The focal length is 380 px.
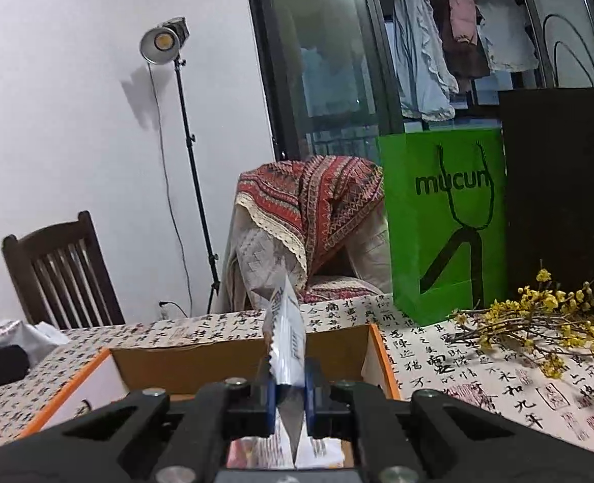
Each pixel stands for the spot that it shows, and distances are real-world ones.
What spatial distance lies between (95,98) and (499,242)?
1471 mm

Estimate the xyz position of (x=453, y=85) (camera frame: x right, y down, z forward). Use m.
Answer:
(1.041, -1.064, 2.240)

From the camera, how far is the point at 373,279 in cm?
123.1

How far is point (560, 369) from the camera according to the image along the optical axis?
1.102 ft

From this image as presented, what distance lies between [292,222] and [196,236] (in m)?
0.820

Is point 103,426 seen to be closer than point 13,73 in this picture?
Yes

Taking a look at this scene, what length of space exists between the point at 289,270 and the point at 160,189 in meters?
1.053

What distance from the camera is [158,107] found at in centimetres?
172.2

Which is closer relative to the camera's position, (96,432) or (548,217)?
(96,432)

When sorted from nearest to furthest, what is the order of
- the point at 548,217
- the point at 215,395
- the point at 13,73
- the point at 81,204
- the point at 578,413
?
the point at 215,395, the point at 578,413, the point at 548,217, the point at 13,73, the point at 81,204

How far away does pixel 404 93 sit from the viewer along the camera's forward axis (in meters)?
2.390

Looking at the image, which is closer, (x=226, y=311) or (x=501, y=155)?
(x=501, y=155)

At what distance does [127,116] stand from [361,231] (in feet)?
3.863

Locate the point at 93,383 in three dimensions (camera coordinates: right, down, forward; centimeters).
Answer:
(-23.5, 15.9, 36.9)

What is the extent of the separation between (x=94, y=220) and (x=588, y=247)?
4.577 ft

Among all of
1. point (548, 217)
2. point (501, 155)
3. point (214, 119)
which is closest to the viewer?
point (548, 217)

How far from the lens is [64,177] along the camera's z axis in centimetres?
107.2

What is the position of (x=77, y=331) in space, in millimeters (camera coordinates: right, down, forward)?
(-460, 180, 681)

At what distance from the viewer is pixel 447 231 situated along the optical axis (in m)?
0.492

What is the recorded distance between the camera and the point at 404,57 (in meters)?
2.348

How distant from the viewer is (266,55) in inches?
71.98

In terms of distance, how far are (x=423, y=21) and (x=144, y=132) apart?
6.297 ft

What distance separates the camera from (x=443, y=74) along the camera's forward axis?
87.61 inches
